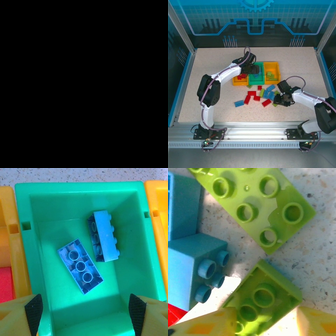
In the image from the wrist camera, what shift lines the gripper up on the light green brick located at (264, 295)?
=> Left by 0.2cm / up by 1.5cm.
